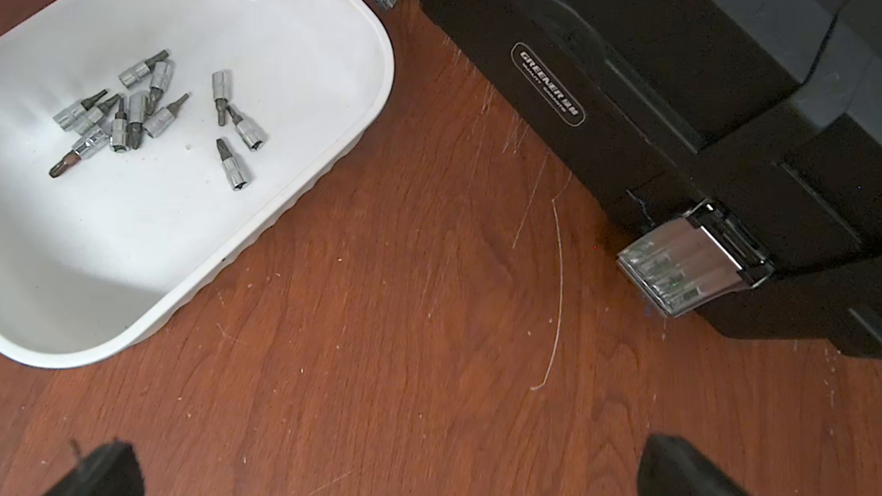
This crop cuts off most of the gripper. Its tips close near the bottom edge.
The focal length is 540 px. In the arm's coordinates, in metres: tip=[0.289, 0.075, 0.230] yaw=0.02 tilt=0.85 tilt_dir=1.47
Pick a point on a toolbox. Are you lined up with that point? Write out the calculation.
Toolbox: at (840, 60)
Where the gripper would land if lowered vertically: (342, 424)
Offset right in the image ≈ 0.176 m
Offset up in the image ≈ 0.126 m
Image right, in the arm's axes = (cos(yaw), sin(yaw)) = (cos(0.02), sin(0.02)) = (1.000, 0.020)
Image up, in the arm's axes = (-sin(yaw), cos(yaw)) = (-0.020, 1.000)
Move = offset right * image right + offset up * image up = 0.176 * (1.000, 0.020) + 0.126 * (-0.020, 1.000) = (0.173, 0.130) m
Goal = tip + move = (0.289, 0.075) + (0.173, 0.130) = (0.462, 0.205) m
Distance to move = sqrt(0.173^2 + 0.130^2) = 0.216 m
Lined up (within 0.02 m)? 0.216 >= 0.02, so no
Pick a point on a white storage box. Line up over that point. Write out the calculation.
White storage box: at (67, 262)
Where the gripper would land if lowered vertically: (342, 424)
Offset right in the image ≈ -0.161 m
Offset up in the image ≈ 0.077 m
Image right, in the arm's axes = (cos(yaw), sin(yaw)) = (cos(0.02), sin(0.02)) = (1.000, 0.020)
Image up, in the arm's axes = (-sin(yaw), cos(yaw)) = (-0.020, 1.000)
Move = offset right * image right + offset up * image up = -0.161 * (1.000, 0.020) + 0.077 * (-0.020, 1.000) = (-0.163, 0.074) m
Goal = tip + move = (0.289, 0.075) + (-0.163, 0.074) = (0.126, 0.149) m
Distance to move = sqrt((-0.163)^2 + 0.074^2) = 0.179 m
Lined up to begin with (within 0.02 m)? 0.179 >= 0.02, so no
